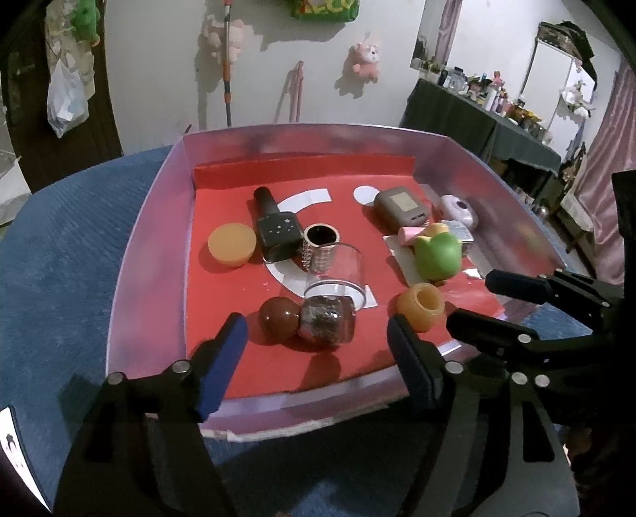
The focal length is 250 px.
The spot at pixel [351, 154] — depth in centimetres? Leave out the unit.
25.2
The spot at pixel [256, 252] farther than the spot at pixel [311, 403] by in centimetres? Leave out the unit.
6.9
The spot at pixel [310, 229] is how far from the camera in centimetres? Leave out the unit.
17.3
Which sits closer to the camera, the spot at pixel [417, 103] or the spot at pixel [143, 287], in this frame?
spot at pixel [143, 287]
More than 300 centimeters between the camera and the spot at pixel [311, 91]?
nope
